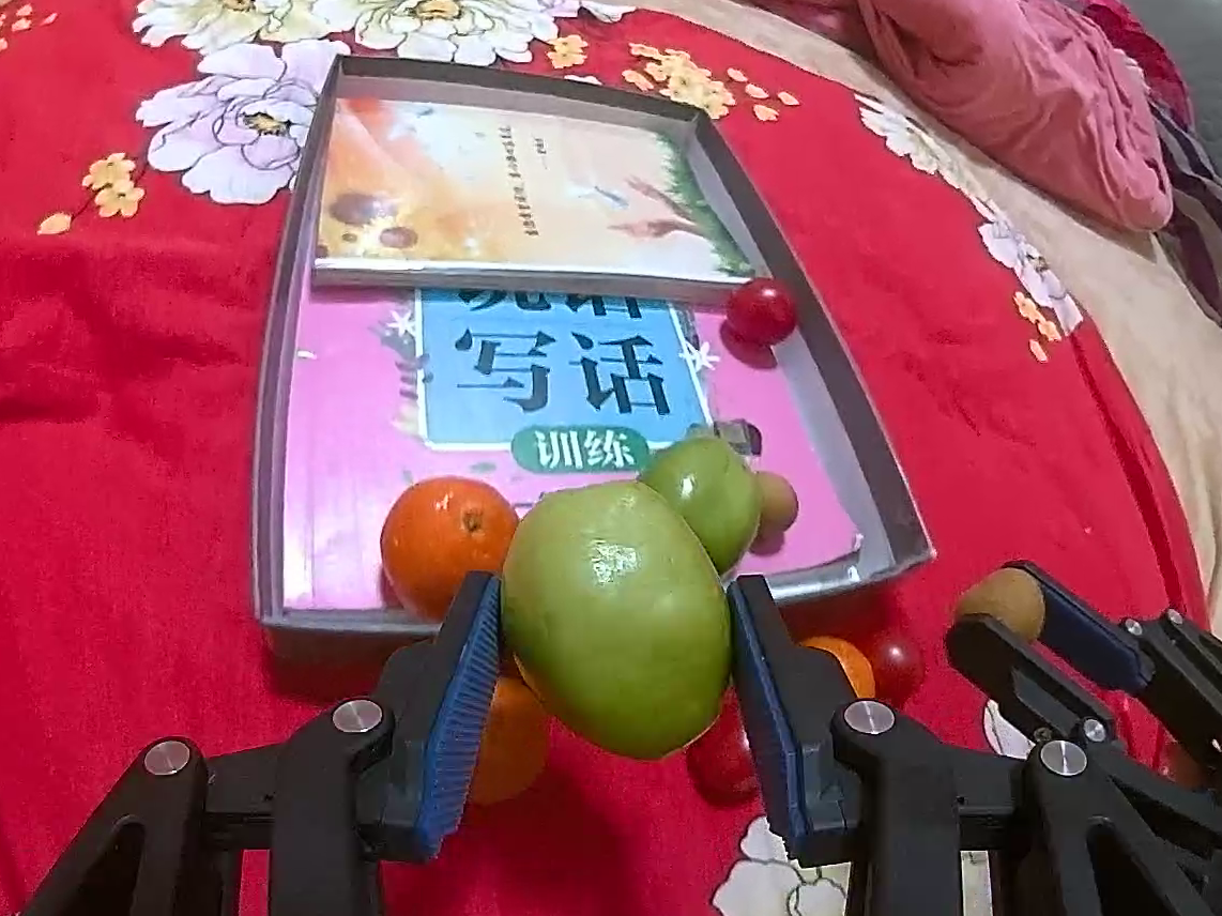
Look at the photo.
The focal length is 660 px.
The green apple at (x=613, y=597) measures 39 mm across.
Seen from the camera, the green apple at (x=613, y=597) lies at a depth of 102 mm.
